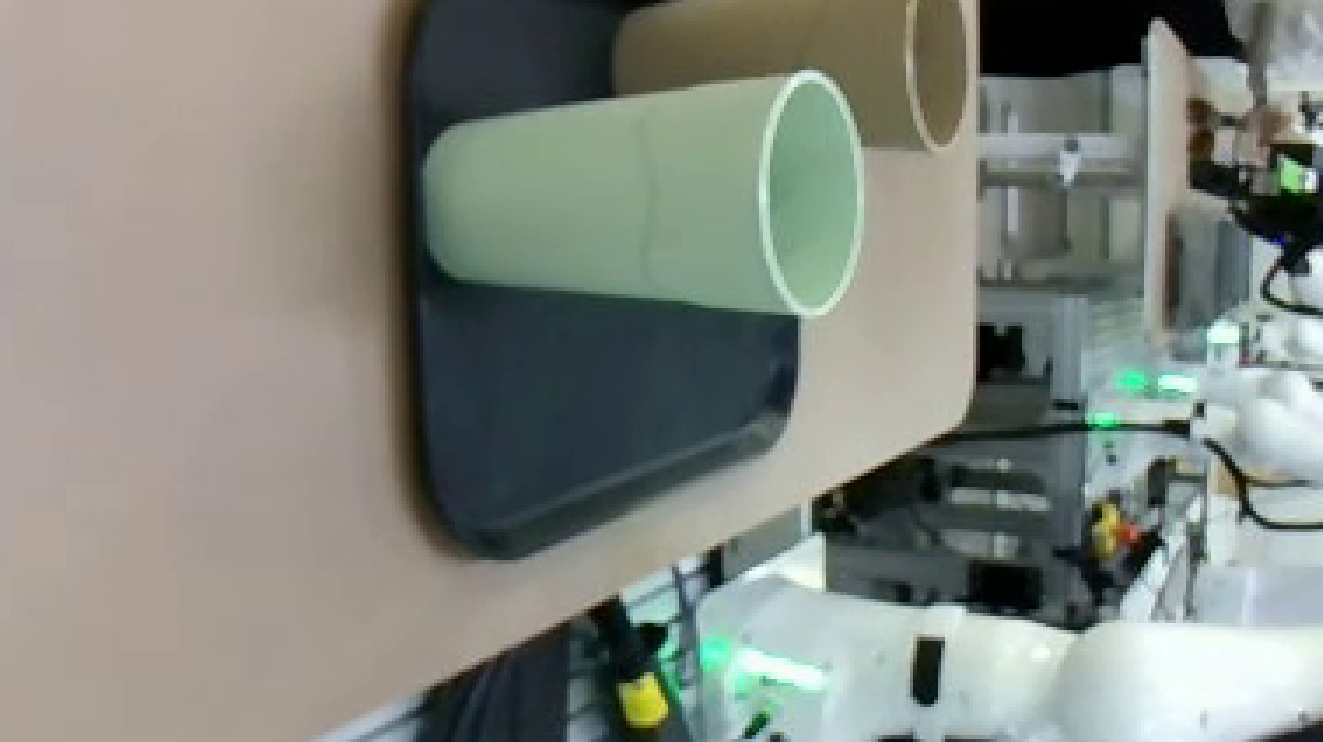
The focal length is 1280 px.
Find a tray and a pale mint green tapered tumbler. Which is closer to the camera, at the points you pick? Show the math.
Tray: pixel (565, 404), depth ≈ 59.2 cm
Pale mint green tapered tumbler: pixel (712, 194), depth ≈ 41.5 cm
Compare the depths: 41.5 < 59.2
Closer: pale mint green tapered tumbler
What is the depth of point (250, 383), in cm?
41.7
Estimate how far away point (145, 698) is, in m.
0.38
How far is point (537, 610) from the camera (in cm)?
58.6
